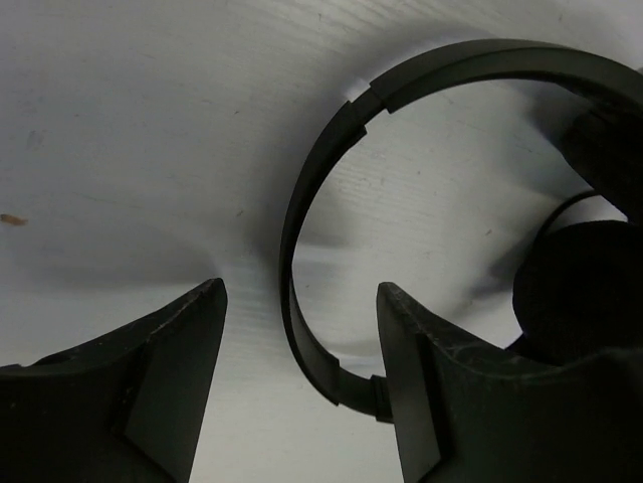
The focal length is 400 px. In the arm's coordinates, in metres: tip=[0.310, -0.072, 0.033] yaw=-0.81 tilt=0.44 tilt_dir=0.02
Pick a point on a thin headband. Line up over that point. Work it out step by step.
Thin headband: at (297, 211)
Spot straight below the gripper: (297, 285)
Error right in the image ≈ -0.001 m
Error up in the image ≈ 0.035 m
Image right, in the arm's axes = (cos(yaw), sin(yaw)) = (cos(-0.81), sin(-0.81)) = (0.689, -0.724)
Image up, in the arm's axes = (-sin(yaw), cos(yaw)) = (0.724, 0.689)
Move = error right · image right + error up · image up = -0.001 · (0.689, -0.724) + 0.035 · (0.724, 0.689) = (0.025, 0.025) m
New position = tip + move = (0.310, -0.072) + (0.025, 0.025) = (0.335, -0.047) m
Distance to move = √(0.025² + 0.025²) = 0.035 m
Lined up before the move (within 0.02 m)? 0.035 ≥ 0.02, so no
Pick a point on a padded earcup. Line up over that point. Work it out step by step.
Padded earcup: at (578, 293)
Spot straight below the gripper: (297, 285)
Error right in the image ≈ 0.114 m
Error up in the image ≈ -0.012 m
Image right, in the arm's axes = (cos(yaw), sin(yaw)) = (cos(-0.81), sin(-0.81)) = (0.689, -0.724)
Image up, in the arm's axes = (-sin(yaw), cos(yaw)) = (0.724, 0.689)
Move = error right · image right + error up · image up = 0.114 · (0.689, -0.724) + (-0.012) · (0.724, 0.689) = (0.070, -0.091) m
New position = tip + move = (0.310, -0.072) + (0.070, -0.091) = (0.380, -0.163) m
Distance to move = √(0.070² + (-0.091)²) = 0.115 m
Lined up before the move (within 0.02 m)? 0.115 ≥ 0.02, so no
